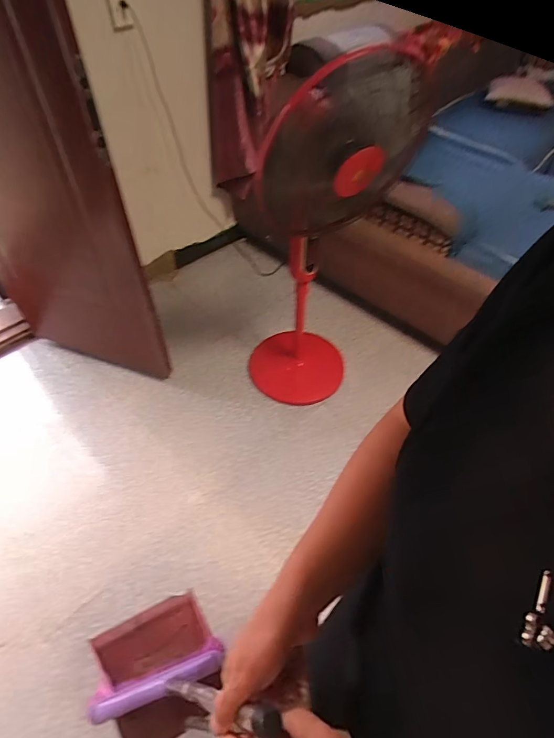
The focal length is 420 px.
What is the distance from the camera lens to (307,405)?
1.73 meters

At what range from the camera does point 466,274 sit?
1.62 meters

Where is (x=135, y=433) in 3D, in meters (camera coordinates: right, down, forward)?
(-0.560, 0.254, 1.669)

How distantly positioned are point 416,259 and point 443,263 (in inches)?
3.98

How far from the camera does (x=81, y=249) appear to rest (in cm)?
138.6

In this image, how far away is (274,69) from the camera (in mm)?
1842

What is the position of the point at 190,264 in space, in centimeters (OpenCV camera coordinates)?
(-46.4, -56.3, 227.6)

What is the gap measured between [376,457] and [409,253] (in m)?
1.40

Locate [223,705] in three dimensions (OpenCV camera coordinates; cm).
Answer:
(-4.8, 30.6, 38.4)

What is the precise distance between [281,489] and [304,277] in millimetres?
745

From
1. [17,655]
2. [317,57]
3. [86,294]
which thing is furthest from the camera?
[317,57]

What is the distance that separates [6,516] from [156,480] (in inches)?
20.11

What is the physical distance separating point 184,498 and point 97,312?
75.4cm

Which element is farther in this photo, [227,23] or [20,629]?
[227,23]

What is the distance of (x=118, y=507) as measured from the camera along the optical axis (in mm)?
1467

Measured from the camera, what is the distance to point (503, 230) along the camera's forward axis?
5.643 ft

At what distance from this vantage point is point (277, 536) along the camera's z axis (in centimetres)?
138.7

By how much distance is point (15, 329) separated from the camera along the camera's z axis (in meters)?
1.96

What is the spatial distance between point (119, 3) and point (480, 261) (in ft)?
5.17

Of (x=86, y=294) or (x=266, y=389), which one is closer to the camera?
(x=86, y=294)

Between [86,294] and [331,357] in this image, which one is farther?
[331,357]

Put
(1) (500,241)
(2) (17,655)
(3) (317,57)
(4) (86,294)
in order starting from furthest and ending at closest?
(3) (317,57)
(1) (500,241)
(4) (86,294)
(2) (17,655)

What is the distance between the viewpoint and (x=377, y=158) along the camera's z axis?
3.279ft
